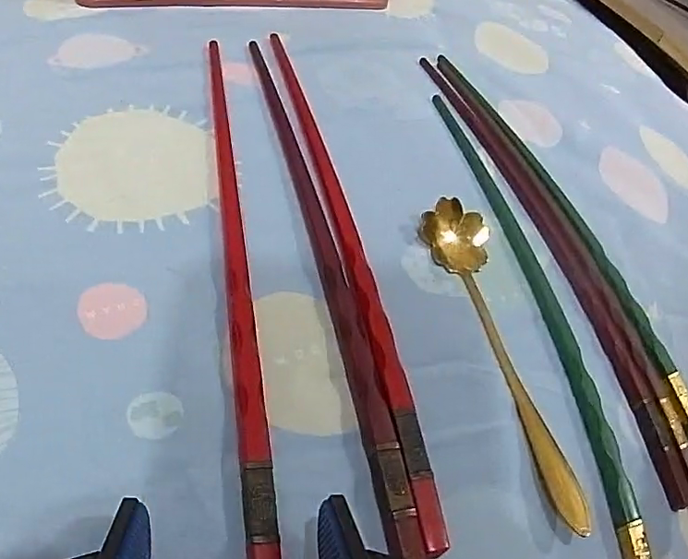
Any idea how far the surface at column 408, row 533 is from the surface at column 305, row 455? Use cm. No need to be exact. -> Estimated: 3 centimeters.
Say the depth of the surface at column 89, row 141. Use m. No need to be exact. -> The depth is 0.19 meters.
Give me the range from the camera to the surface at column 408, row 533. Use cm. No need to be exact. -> 13 centimeters.
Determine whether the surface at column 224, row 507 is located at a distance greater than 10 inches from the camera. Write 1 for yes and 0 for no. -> 0
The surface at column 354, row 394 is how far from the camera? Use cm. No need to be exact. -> It's 15 centimeters away.
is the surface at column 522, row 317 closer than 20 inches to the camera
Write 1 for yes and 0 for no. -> 1
